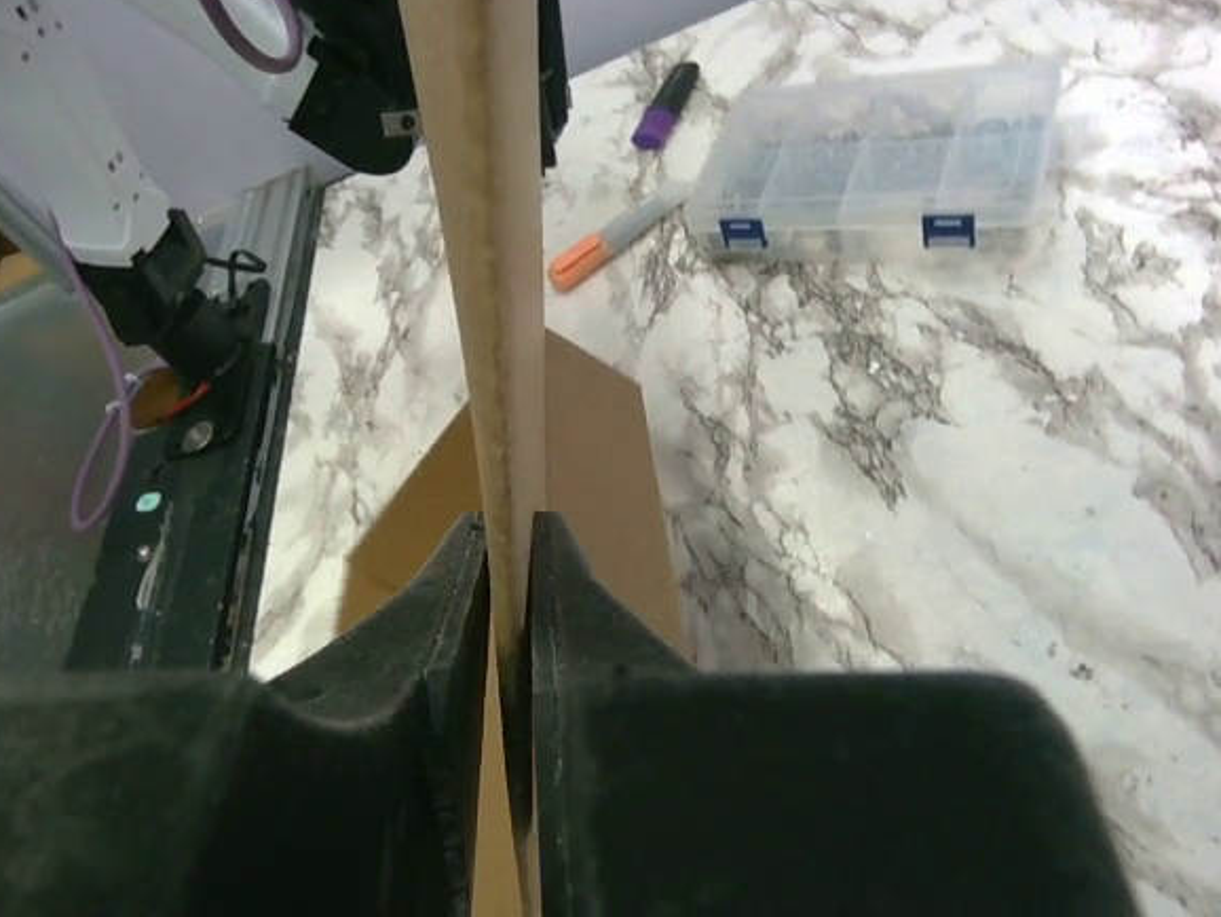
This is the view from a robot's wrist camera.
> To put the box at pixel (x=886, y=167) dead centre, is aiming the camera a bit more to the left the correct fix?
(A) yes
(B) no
B
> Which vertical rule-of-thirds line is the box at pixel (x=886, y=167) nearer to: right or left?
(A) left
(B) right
B
